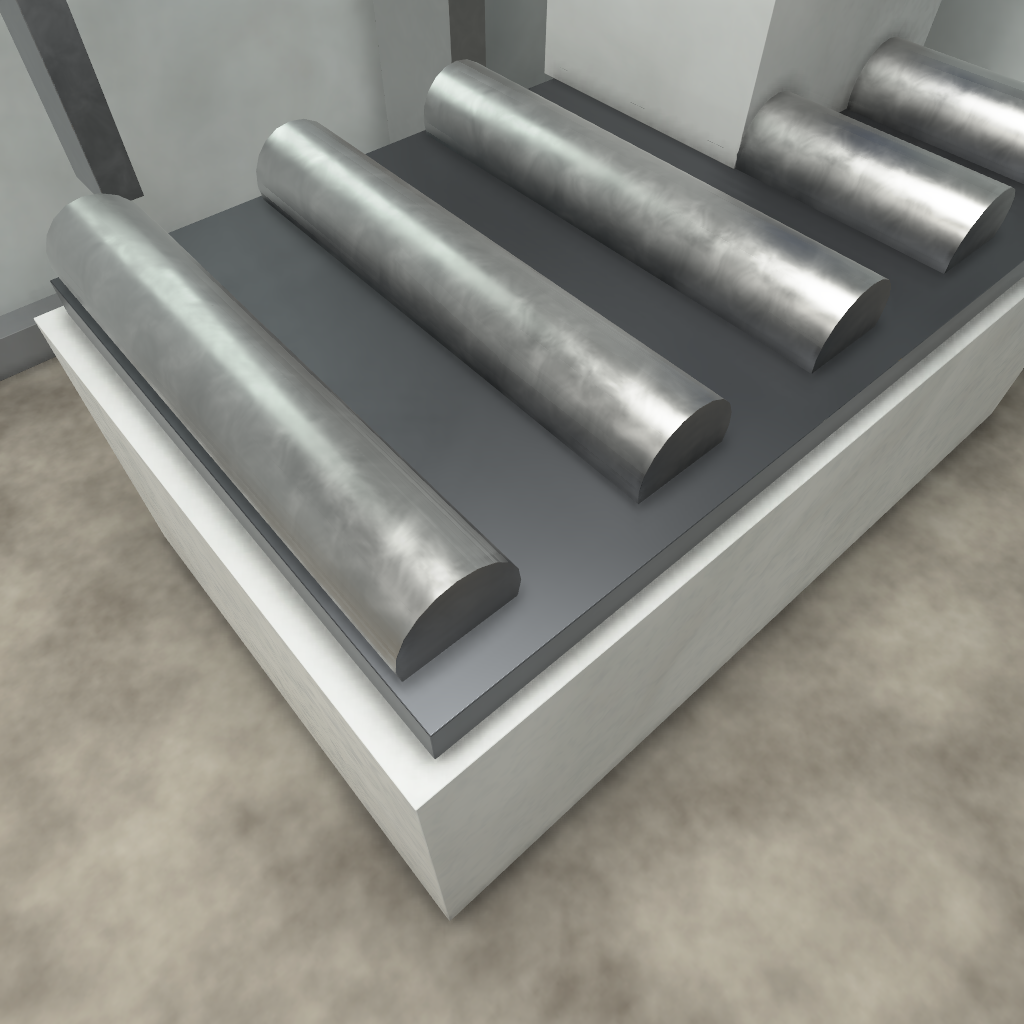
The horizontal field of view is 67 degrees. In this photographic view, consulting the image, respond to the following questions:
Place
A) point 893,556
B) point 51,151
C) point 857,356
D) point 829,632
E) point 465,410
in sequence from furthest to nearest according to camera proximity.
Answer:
point 51,151, point 893,556, point 829,632, point 857,356, point 465,410

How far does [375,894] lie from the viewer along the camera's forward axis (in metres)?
1.378

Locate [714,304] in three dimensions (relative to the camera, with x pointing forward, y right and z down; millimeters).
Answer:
(1229, 323, -331)

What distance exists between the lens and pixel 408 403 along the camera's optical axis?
3.660 ft

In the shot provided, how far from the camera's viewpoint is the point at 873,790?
1.496m

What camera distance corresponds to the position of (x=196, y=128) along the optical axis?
2254 millimetres

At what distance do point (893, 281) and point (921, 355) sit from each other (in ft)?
0.464

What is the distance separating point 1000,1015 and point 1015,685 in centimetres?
64.1

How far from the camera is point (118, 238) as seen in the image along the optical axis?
1154 millimetres

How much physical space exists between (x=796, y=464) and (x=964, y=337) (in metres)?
0.457

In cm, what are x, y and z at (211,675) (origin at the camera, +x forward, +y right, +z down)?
(163.3, -63.7, 34.6)

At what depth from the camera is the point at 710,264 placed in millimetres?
1205

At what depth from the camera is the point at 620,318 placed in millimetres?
1235

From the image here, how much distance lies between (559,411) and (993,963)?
4.000ft

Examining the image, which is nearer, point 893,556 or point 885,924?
point 885,924

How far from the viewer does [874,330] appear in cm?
122.2

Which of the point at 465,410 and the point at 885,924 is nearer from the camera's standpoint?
the point at 465,410

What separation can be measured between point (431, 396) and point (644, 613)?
436mm

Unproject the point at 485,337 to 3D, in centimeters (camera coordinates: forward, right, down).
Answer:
(109.4, -3.8, -24.8)

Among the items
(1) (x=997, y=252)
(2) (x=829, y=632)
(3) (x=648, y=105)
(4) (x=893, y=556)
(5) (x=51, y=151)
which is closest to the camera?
(1) (x=997, y=252)

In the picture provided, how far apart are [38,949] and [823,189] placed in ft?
6.295

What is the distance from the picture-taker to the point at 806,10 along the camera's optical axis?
4.451 feet
